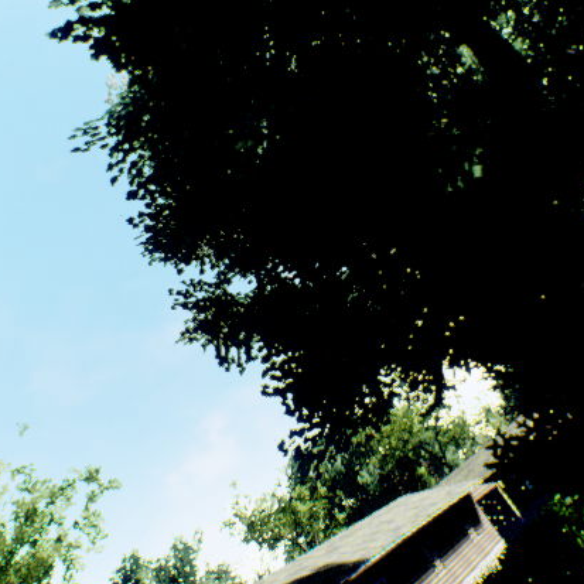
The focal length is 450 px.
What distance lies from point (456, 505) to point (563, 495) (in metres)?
21.8

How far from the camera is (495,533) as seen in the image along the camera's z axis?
104ft

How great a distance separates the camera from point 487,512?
1594 inches

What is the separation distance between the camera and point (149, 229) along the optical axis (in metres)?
18.7

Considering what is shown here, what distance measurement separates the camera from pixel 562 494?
11711 mm

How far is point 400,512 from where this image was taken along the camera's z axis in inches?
1208

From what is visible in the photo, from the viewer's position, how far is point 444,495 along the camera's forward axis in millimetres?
31159

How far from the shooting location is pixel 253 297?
23.8 meters

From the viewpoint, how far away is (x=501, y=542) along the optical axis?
102 feet

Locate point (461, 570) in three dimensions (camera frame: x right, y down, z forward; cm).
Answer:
(973, 1552, 2738)

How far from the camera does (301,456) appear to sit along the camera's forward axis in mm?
19553

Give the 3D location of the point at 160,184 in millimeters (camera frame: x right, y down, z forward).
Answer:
(-5406, -4571, 18641)

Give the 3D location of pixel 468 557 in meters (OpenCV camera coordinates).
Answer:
(10.57, 15.45, 28.46)
